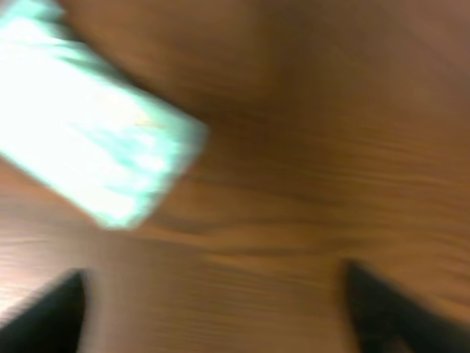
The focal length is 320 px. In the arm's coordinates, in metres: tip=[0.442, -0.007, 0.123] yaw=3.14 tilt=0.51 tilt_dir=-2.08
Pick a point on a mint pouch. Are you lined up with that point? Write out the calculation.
Mint pouch: pixel (23, 87)
Spot straight below the gripper: (160, 228)
Error right in the image ~ -0.086 m
Error up in the image ~ 0.091 m
Image right, in the arm's axes = (cos(yaw), sin(yaw)) = (cos(3.14), sin(3.14)) = (-1.000, 0.002)
Image up, in the arm's axes = (-sin(yaw), cos(yaw)) = (-0.002, -1.000)
Move = error right * image right + error up * image up = -0.086 * (-1.000, 0.002) + 0.091 * (-0.002, -1.000) = (0.086, -0.091) m
Goal = tip + move = (0.442, -0.007) + (0.086, -0.091) = (0.528, -0.098) m
Length of the move = sqrt(0.086**2 + (-0.091)**2) = 0.125 m
Lined up (within 0.02 m)? 0.125 >= 0.02, so no
